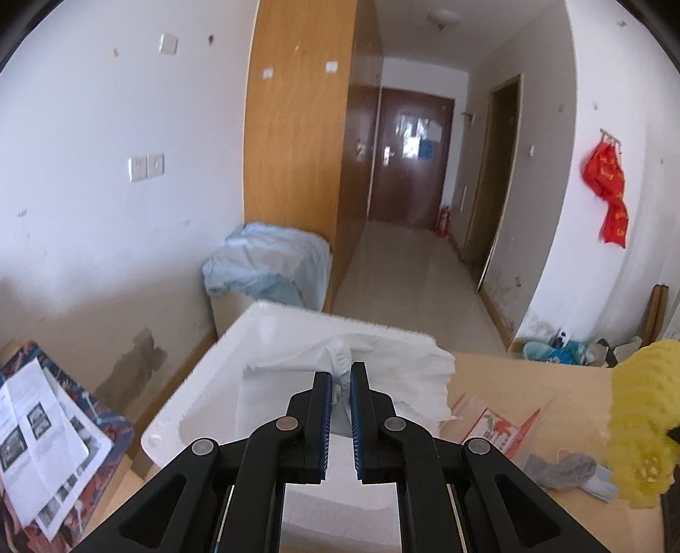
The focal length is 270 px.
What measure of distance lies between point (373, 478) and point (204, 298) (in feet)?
4.763

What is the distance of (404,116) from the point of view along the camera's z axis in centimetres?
326.6

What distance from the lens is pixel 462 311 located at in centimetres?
200.6

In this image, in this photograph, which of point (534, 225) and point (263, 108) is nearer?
point (263, 108)

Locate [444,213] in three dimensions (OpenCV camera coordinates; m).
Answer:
(1.468, -0.904, 3.593)

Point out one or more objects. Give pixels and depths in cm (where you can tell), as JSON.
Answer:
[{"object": "printed paper packet", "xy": [497, 424], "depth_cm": 30.5}, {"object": "wooden tabletop", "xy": [537, 382], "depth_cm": 37.9}, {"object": "yellow foam net", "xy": [644, 417]}, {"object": "open white foam box", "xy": [213, 373], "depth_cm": 17.6}, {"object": "grey cloth", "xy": [559, 468]}, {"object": "white plastic bag", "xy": [382, 368], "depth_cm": 14.7}]

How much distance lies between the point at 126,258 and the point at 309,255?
2.911 feet

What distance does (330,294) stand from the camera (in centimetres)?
177.4

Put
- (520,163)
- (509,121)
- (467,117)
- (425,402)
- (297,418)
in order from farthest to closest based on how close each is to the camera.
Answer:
(467,117)
(509,121)
(520,163)
(425,402)
(297,418)

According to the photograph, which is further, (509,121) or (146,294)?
(509,121)

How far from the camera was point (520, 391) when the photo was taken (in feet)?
1.188

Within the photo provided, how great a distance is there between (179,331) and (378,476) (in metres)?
1.333

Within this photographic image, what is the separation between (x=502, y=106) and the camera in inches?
77.60

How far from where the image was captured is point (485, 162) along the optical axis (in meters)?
2.357

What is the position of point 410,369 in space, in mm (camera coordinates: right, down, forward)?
(42, 54, 150)

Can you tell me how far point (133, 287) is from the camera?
81.1cm

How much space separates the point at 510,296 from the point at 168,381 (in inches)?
84.76

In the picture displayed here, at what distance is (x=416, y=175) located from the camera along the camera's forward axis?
3609 mm
